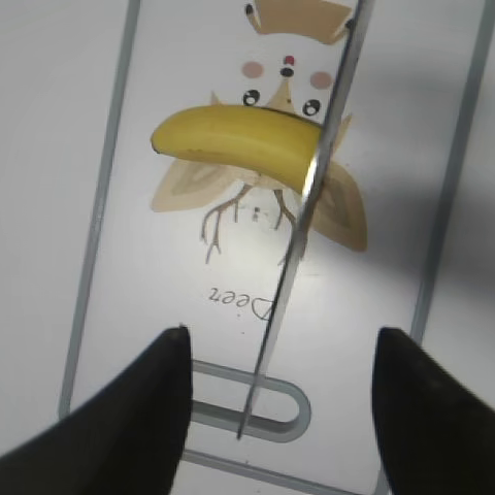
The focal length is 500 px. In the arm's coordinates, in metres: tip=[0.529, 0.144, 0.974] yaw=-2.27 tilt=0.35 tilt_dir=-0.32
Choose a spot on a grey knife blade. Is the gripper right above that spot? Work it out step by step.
Grey knife blade: at (359, 23)
Going straight down, the gripper lands at: (319, 275)
Offset right in the image ≈ 0.021 m
Offset up in the image ≈ 0.151 m
Image right, in the arm's axes = (cos(yaw), sin(yaw)) = (cos(-2.27), sin(-2.27)) = (-0.644, -0.765)
Image up, in the arm's axes = (-sin(yaw), cos(yaw)) = (0.765, -0.644)
Move = offset right · image right + offset up · image up = 0.021 · (-0.644, -0.765) + 0.151 · (0.765, -0.644) = (0.102, -0.113) m
Goal = tip + move = (0.529, 0.144) + (0.102, -0.113) = (0.631, 0.031) m
Length of the move = √(0.102² + (-0.113)²) = 0.152 m
Lined up (within 0.02 m)? 0.152 ≥ 0.02, so no
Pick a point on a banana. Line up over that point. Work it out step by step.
Banana: at (272, 143)
Going straight down, the gripper lands at: (319, 275)
Offset right in the image ≈ -0.026 m
Offset up in the image ≈ 0.076 m
Image right, in the arm's axes = (cos(yaw), sin(yaw)) = (cos(-2.27), sin(-2.27)) = (-0.644, -0.765)
Image up, in the arm's axes = (-sin(yaw), cos(yaw)) = (0.765, -0.644)
Move = offset right · image right + offset up · image up = -0.026 · (-0.644, -0.765) + 0.076 · (0.765, -0.644) = (0.075, -0.029) m
Goal = tip + move = (0.529, 0.144) + (0.075, -0.029) = (0.604, 0.115) m
Length of the move = √(0.075² + (-0.029)²) = 0.080 m
Lined up to begin with (within 0.02 m)? 0.080 ≥ 0.02, so no
